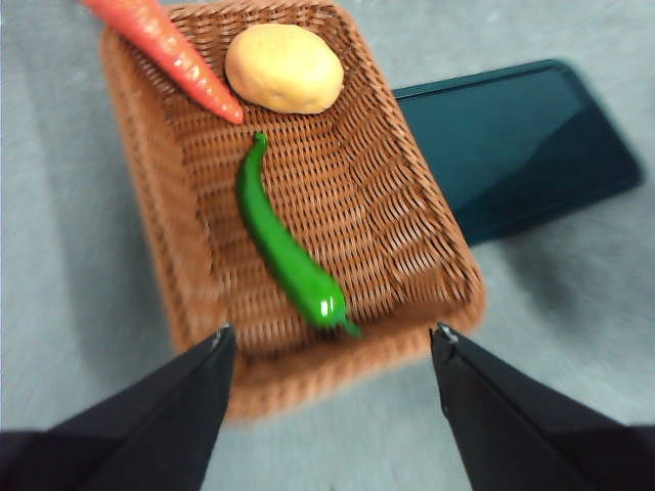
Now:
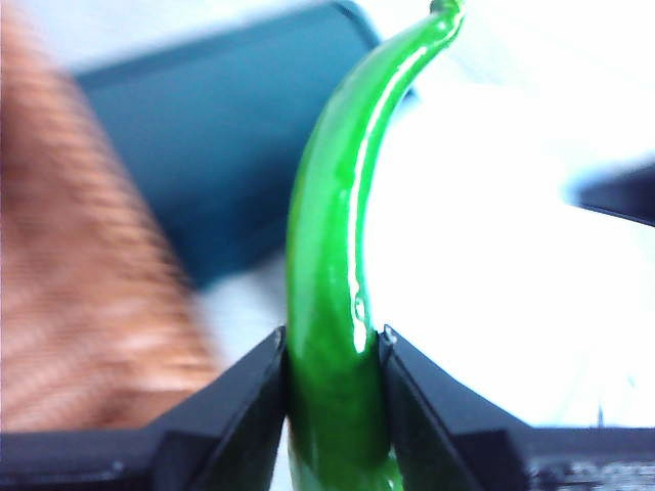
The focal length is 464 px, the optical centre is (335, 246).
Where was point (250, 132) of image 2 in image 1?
[490, 148]
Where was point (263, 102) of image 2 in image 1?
[502, 129]
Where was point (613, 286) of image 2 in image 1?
out of view
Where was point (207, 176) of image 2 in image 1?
[457, 173]
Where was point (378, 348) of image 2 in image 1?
moved
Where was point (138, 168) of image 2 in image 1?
hidden
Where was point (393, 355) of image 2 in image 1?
on the gripper
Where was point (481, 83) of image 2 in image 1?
out of view
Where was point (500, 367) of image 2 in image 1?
out of view
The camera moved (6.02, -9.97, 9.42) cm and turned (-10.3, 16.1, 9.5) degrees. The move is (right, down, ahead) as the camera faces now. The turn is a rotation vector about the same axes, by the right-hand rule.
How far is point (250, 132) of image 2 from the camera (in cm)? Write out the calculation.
Same point in image 1: (490, 148)
Lens distortion: small
With the camera's turn undone = (490, 148) rotated by (10.3, -16.1, -9.5) degrees = (334, 49)
Parallax in x = 334 - 250 = 84 px
Pixels from centre = 334 - 335 = -1 px
Depth = (focal length * move right - pixels from centre * move ahead) / parallax = (464 * 6.02 - (-1) * 9.42) / 84 = (2793.28 - (-9.42)) / 84 = 2802.7 / 84 = 33.4 cm
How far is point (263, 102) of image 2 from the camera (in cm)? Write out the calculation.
Same point in image 1: (502, 129)
Lens distortion: small
With the camera's turn undone = (502, 129) rotated by (10.3, -16.1, -9.5) degrees = (343, 28)
Parallax in x = 343 - 263 = 80 px
Pixels from centre = 343 - 335 = 8 px
Depth = (focal length * move right - pixels from centre * move ahead) / parallax = (464 * 6.02 - 8 * 9.42) / 80 = (2793.28 - 75.36) / 80 = 2717.92 / 80 = 34.0 cm
